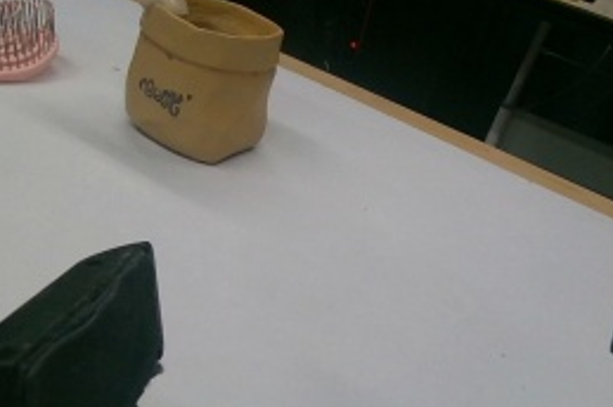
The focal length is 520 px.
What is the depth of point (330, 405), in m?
0.19
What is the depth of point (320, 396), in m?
0.19
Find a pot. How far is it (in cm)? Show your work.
Position in the image: (202, 88)
Edges: (134, 53), (278, 56)
Apparent size = √((278 - 134)² + (56 - 53)²) = 144 px
Actual size ≈ 8.1 cm
Distance from the camera = focal length × actual size / apparent size = 520 × 8.1 / 144 = 29.2 cm
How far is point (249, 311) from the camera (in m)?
0.21
